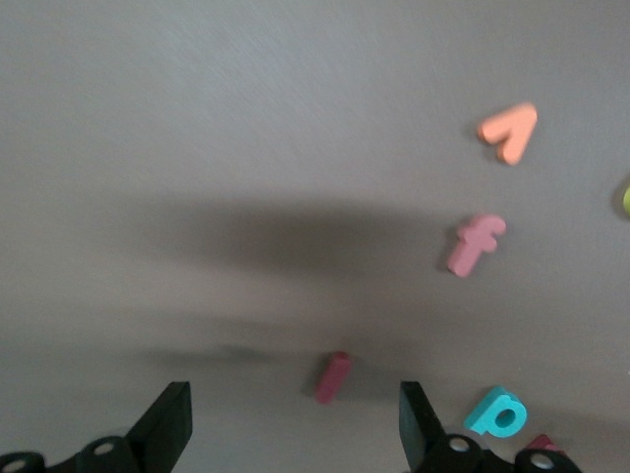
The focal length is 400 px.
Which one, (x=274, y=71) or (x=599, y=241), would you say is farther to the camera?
(x=599, y=241)

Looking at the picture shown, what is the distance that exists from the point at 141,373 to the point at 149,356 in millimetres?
11

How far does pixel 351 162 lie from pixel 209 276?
86 mm

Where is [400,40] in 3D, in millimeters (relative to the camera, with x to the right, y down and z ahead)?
(37, -85, 173)

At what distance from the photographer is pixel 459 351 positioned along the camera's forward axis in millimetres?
207

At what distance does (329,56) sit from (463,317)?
0.466 feet

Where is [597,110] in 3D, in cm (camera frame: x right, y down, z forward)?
(13.3, -5.9, 18.4)

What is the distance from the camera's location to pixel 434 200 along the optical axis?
0.621 feet

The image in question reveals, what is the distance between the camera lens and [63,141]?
0.575ft

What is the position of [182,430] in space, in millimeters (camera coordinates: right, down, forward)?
(-48, 71, 143)

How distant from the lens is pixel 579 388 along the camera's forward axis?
21.6 cm

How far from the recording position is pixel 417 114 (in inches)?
7.10

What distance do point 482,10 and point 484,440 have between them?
22.0 centimetres

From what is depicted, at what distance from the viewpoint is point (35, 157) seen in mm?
176

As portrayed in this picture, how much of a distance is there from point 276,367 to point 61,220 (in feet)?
0.408

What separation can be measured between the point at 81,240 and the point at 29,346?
62mm

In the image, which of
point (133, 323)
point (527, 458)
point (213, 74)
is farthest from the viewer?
point (133, 323)

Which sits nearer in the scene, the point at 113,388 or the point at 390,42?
the point at 390,42

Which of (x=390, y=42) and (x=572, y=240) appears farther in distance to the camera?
(x=572, y=240)

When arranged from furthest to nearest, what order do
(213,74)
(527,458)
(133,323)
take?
(133,323) > (213,74) > (527,458)

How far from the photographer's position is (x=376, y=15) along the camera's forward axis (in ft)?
0.561

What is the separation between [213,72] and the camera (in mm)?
172

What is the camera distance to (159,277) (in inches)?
7.50
